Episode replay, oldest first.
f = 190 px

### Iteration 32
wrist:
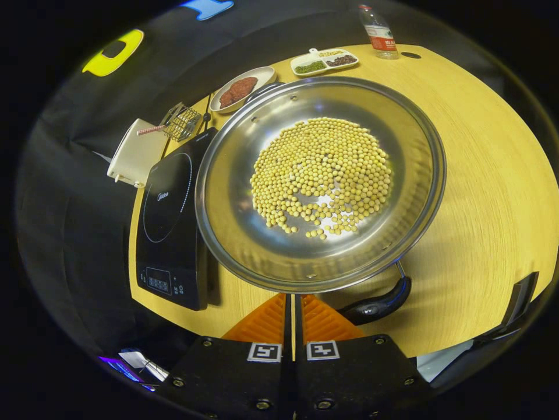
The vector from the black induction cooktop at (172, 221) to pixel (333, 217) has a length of 25.6 cm.
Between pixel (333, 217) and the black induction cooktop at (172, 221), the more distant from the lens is the black induction cooktop at (172, 221).
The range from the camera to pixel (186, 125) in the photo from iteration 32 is 40.2 cm.
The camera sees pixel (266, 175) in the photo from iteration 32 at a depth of 23.7 cm.

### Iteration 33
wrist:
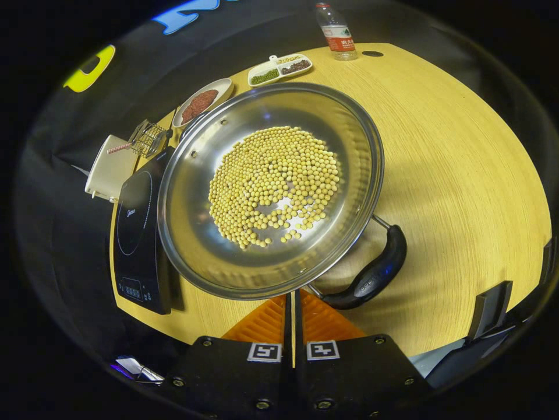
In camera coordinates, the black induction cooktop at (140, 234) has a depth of 26.9 cm.
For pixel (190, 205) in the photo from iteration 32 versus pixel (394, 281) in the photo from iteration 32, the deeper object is pixel (190, 205) in the photo from iteration 32.

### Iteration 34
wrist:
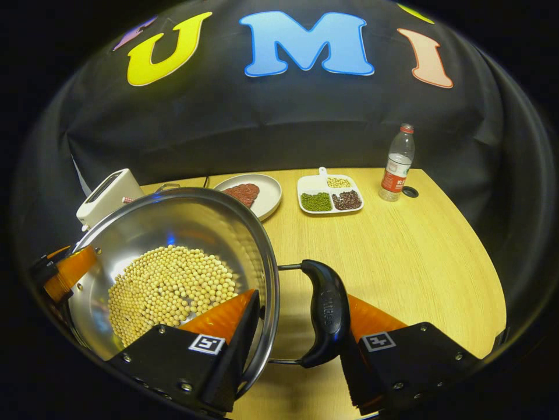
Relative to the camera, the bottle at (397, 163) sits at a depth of 34.0 cm.
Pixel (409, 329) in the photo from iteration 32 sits 12.1 cm from the camera.
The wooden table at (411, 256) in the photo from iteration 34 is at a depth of 27.7 cm.
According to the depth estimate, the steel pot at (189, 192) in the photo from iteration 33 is 23.9 cm from the camera.
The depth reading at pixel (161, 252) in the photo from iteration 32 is 27.7 cm.
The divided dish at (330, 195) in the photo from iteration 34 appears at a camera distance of 42.4 cm.
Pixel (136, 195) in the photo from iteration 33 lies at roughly 30.9 cm from the camera.
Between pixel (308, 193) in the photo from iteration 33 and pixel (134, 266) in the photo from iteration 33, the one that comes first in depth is pixel (308, 193) in the photo from iteration 33.
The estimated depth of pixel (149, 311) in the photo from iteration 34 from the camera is 12.9 cm.
